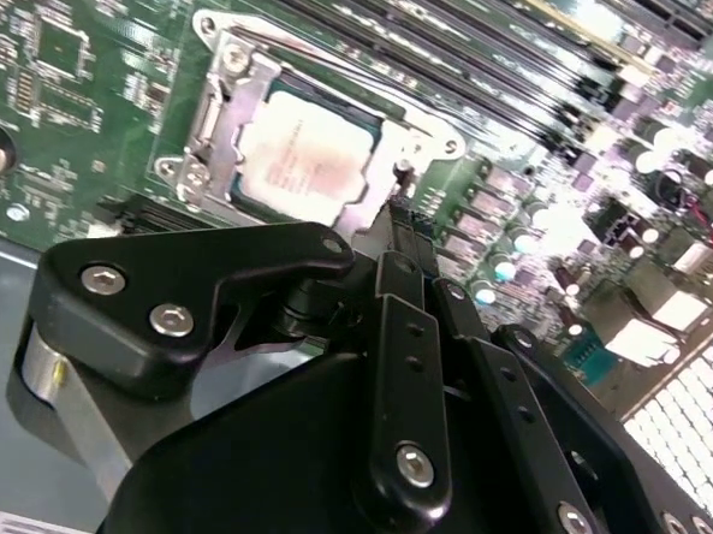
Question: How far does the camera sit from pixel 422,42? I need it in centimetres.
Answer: 15.7 cm

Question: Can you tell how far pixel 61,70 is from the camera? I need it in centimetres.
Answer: 16.9 cm

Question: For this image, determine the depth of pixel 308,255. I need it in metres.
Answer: 0.103 m

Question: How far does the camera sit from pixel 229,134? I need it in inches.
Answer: 6.7 in

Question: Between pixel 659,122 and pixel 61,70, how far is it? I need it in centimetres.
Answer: 21.5 cm

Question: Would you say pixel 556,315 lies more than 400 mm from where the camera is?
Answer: No

